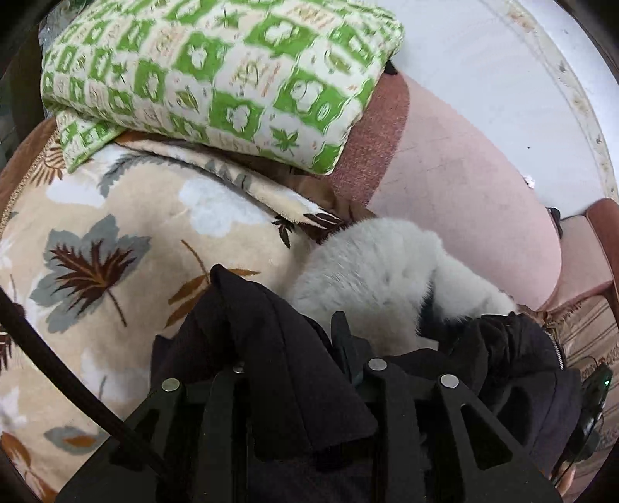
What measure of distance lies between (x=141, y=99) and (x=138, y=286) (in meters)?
0.181

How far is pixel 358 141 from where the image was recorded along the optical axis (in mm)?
262

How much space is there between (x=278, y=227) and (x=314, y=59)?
0.614 ft

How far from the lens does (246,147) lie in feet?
0.627

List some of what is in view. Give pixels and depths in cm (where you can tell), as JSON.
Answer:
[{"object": "green patterned folded quilt", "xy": [217, 77], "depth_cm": 13.1}, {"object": "black coat", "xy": [271, 348]}, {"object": "leaf-print blanket", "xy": [116, 240], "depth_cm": 18.9}, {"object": "pink mattress", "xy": [464, 186], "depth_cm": 27.8}]

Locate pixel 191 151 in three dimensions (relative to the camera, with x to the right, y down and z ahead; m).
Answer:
(-0.134, -0.122, 0.229)

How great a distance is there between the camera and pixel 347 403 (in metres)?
0.061

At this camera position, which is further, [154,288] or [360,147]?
[360,147]

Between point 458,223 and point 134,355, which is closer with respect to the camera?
point 134,355

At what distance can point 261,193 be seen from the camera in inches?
9.86

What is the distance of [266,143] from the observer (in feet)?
0.579

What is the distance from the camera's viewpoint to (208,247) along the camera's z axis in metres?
0.229

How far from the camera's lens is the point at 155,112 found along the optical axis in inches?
6.31

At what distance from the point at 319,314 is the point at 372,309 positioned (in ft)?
0.141

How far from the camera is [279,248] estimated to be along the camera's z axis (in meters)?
0.264

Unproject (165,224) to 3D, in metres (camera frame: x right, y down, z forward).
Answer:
(-0.150, -0.035, 0.216)

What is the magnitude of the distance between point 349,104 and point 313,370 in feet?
0.550

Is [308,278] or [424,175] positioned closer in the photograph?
[308,278]
